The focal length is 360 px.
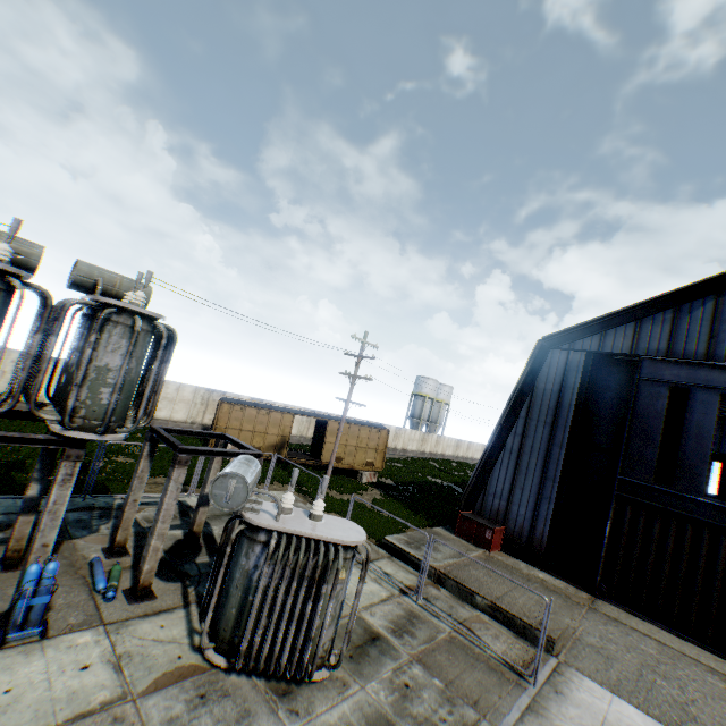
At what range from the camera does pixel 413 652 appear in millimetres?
9375

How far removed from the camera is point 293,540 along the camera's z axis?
747 centimetres

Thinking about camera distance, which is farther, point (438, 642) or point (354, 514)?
point (354, 514)

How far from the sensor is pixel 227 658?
7.39 meters

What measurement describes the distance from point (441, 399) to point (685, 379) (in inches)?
2090

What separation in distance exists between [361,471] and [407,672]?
63.1 ft

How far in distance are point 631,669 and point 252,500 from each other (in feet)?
40.1

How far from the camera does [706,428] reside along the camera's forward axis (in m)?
14.4

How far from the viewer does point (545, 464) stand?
17.9 m

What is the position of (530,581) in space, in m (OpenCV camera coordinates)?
(6.91, 9.01, 14.98)

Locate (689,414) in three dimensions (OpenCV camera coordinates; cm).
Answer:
(1333, 211, 1484)

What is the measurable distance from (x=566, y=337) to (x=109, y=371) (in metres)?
19.4

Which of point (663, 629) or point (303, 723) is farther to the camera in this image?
point (663, 629)

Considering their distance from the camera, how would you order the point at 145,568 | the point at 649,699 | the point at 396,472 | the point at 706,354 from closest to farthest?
the point at 145,568 < the point at 649,699 < the point at 706,354 < the point at 396,472

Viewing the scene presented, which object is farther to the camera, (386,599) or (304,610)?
(386,599)

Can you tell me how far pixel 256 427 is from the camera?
24953 mm

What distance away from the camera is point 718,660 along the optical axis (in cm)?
1236

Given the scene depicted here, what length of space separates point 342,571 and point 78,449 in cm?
606

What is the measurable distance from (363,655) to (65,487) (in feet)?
25.3

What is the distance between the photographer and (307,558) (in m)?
7.29

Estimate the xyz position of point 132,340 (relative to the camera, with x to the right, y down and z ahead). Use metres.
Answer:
(-4.74, -0.45, 7.45)

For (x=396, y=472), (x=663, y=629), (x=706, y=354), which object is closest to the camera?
(x=663, y=629)

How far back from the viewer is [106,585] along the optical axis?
8602mm
